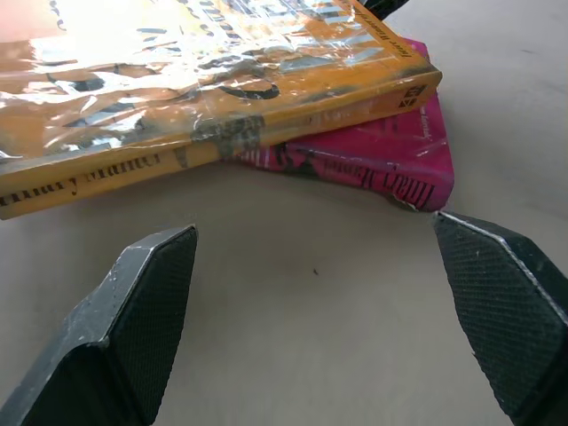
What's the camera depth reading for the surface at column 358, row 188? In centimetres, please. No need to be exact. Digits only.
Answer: 21
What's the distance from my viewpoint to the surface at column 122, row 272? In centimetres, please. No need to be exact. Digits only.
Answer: 7
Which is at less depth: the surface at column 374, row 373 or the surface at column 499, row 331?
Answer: surface at column 499, row 331
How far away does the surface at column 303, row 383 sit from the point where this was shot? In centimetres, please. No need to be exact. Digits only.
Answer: 14
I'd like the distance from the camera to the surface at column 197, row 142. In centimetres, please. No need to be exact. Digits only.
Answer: 15
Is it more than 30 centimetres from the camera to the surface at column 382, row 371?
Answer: No.
